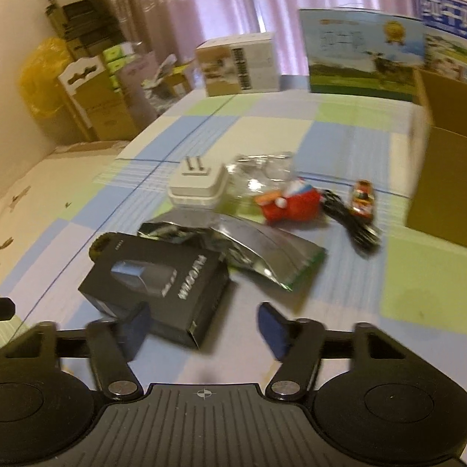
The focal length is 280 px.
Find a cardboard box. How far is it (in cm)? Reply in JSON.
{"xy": [238, 64], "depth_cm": 52.7}
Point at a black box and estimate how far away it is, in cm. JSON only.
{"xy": [182, 281], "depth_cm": 22.5}
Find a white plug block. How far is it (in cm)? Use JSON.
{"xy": [199, 182], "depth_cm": 29.3}
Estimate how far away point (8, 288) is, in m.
0.348
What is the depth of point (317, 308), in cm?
22.5
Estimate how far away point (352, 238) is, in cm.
25.5
